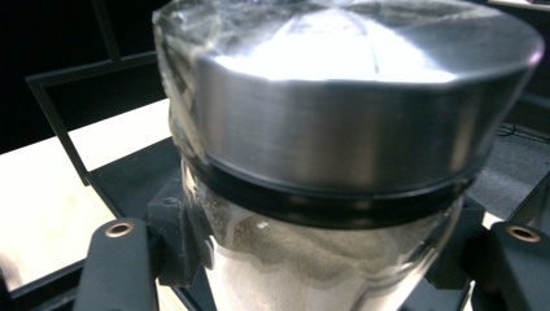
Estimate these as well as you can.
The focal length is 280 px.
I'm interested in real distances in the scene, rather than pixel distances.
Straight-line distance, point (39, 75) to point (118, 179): 0.126 m.
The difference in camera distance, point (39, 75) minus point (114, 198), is -0.046 m.
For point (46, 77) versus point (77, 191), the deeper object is point (77, 191).
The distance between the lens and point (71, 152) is 0.327 m.
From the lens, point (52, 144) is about 0.395 m away.
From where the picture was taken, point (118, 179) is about 0.323 m away.
